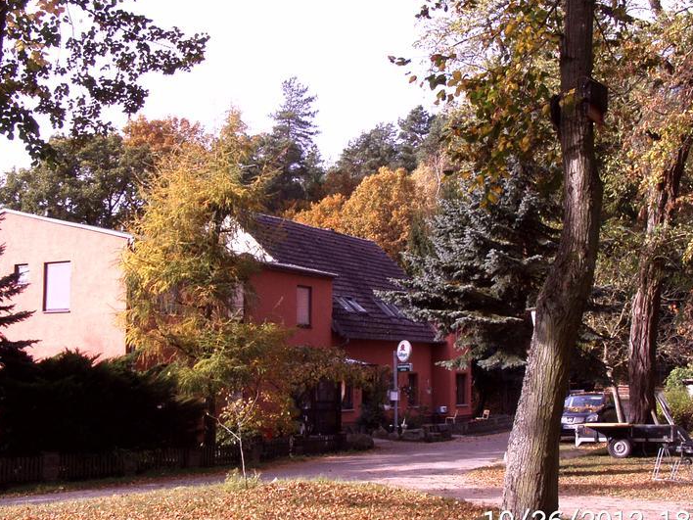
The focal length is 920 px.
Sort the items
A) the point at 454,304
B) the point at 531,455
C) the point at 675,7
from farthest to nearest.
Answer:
the point at 454,304 → the point at 675,7 → the point at 531,455

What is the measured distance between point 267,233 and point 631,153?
32.0 ft

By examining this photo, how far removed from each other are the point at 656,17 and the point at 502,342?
46.8ft

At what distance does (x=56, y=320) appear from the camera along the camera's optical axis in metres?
26.6

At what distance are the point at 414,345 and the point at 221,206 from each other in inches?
604

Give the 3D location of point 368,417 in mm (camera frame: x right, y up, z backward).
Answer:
(754, -5421, -31582)

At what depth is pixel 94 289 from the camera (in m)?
25.8

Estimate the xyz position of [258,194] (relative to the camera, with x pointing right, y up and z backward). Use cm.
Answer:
(-211, 157, -2202)

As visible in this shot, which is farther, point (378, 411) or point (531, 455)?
point (378, 411)

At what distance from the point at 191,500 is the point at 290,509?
6.17 ft

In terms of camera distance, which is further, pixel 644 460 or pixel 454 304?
pixel 454 304

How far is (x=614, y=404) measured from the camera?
30374mm

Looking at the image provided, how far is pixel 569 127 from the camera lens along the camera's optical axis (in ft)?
31.2

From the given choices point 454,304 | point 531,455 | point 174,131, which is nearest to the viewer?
point 531,455

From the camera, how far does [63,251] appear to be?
1048 inches

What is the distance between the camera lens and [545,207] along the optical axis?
29.5m

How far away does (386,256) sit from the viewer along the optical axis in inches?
1568

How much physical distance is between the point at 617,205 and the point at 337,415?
1060 cm

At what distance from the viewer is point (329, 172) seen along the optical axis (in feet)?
220

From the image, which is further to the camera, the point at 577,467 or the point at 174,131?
the point at 174,131

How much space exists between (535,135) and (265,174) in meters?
12.1

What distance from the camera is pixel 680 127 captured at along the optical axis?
1414cm

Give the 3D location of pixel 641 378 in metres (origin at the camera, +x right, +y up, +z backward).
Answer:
(6.99, -2.81, -21.84)
